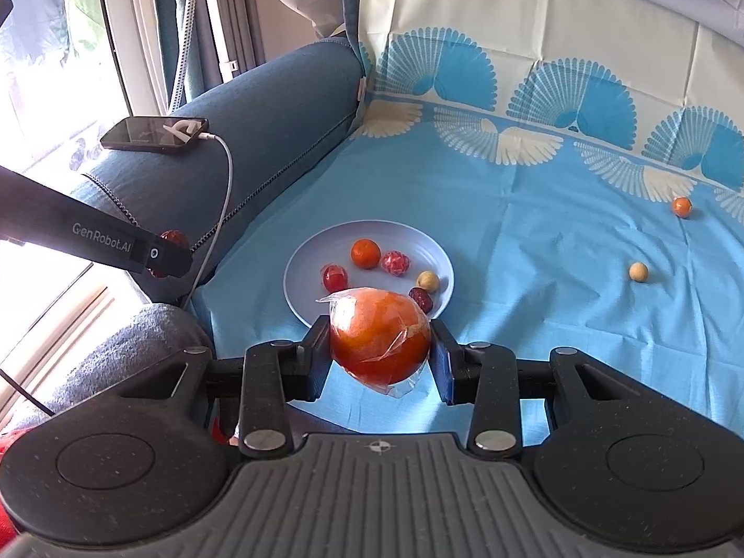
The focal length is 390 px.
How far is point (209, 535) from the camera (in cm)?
3.5
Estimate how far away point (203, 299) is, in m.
0.431
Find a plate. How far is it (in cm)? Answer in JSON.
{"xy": [331, 246], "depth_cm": 50.8}
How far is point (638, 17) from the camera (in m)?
0.547
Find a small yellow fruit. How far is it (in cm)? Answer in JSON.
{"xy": [426, 280], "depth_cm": 44.9}
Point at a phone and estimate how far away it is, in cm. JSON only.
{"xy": [136, 133], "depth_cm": 45.5}
